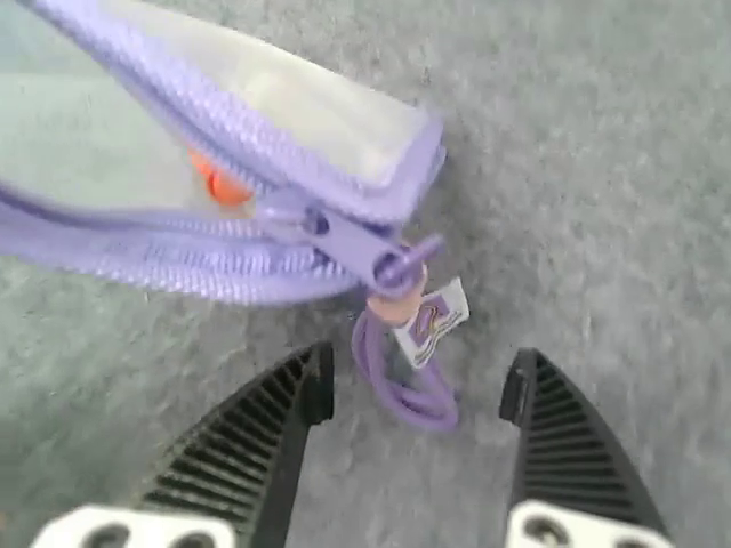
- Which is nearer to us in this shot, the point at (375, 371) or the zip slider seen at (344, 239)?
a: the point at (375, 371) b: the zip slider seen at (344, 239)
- b: the zip slider seen at (344, 239)
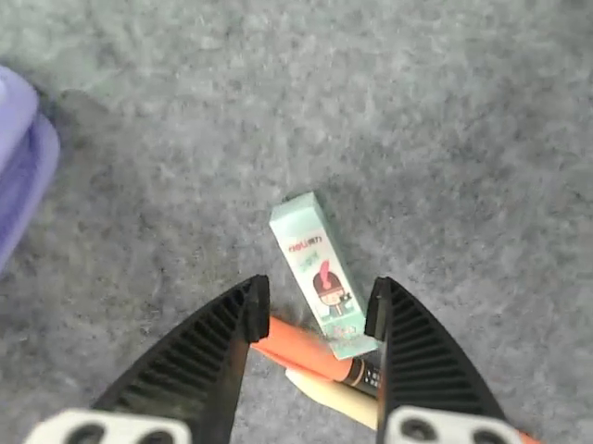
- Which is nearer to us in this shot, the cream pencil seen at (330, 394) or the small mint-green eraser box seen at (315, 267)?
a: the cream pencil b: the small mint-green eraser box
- b: the small mint-green eraser box
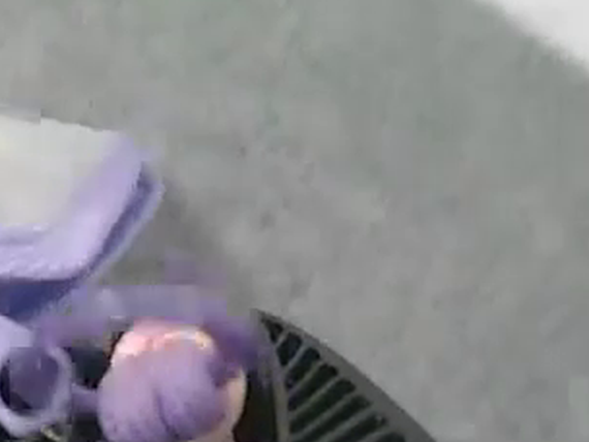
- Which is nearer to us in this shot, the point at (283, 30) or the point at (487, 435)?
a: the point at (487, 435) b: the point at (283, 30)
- a: the point at (487, 435)
